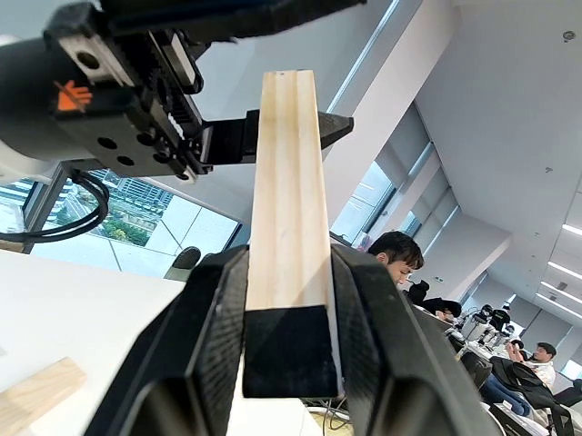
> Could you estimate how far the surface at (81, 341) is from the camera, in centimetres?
About 37.4 centimetres from the camera.
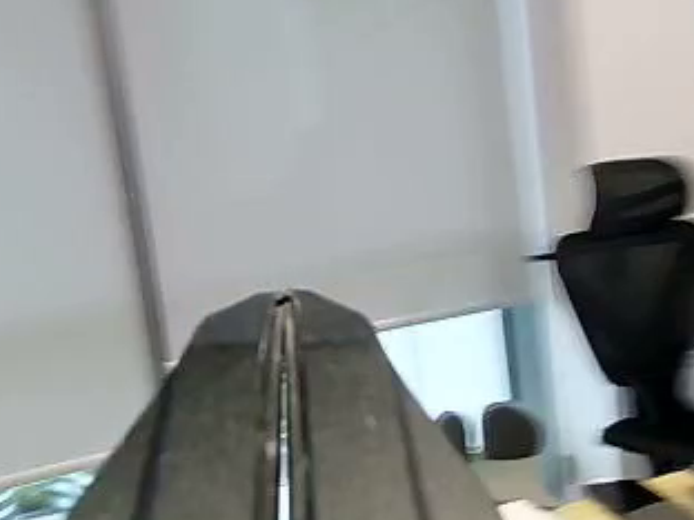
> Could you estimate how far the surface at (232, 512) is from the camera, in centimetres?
About 6.0 centimetres from the camera.
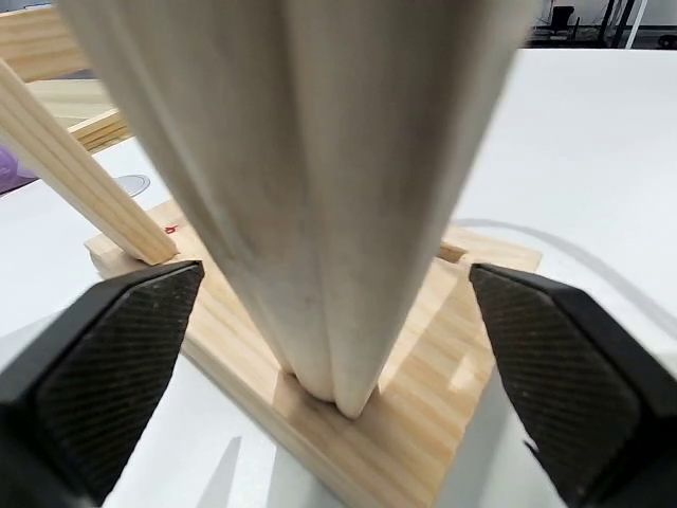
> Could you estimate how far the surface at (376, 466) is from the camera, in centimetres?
About 10.3 centimetres from the camera.
